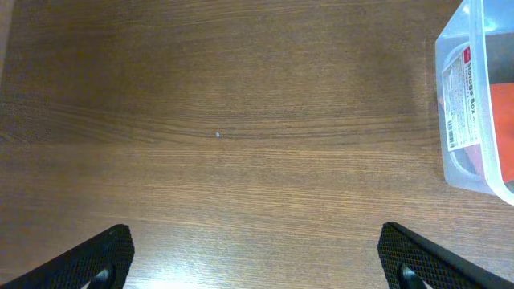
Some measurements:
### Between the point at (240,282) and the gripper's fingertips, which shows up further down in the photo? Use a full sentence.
The point at (240,282) is further down in the photo.

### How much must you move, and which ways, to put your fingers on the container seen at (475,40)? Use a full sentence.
The three-part move needed to put the fingertips on the container is 16.2 cm right, 5.8 cm up and 13.4 cm forward.

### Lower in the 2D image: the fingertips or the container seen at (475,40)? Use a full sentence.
The fingertips are lower in the 2D image.

